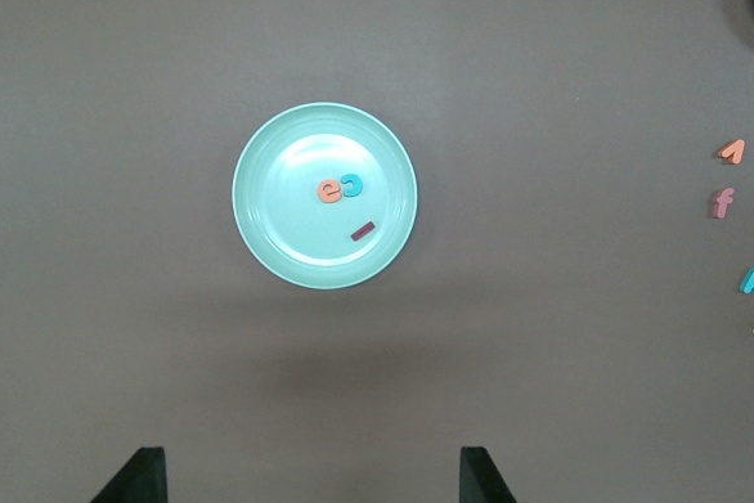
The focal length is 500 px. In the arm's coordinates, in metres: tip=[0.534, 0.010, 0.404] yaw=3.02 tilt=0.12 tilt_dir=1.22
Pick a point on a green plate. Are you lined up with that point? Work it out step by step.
Green plate: at (283, 232)
Going straight down, the gripper lands at: (346, 251)
Offset right in the picture ~ -0.070 m
Offset up in the picture ~ 0.024 m
Picture right, in the arm's axes = (cos(yaw), sin(yaw)) = (cos(3.02), sin(3.02)) = (-0.993, 0.121)
Picture up, in the arm's axes = (-sin(yaw), cos(yaw)) = (-0.121, -0.993)
Move = offset right * picture right + offset up * picture up = -0.070 * (-0.993, 0.121) + 0.024 * (-0.121, -0.993) = (0.067, -0.032) m
New position = tip + move = (0.534, 0.010) + (0.067, -0.032) = (0.601, -0.022) m
Length of the move = sqrt(0.067**2 + (-0.032)**2) = 0.074 m
Lined up (within 0.02 m)? 0.074 >= 0.02, so no
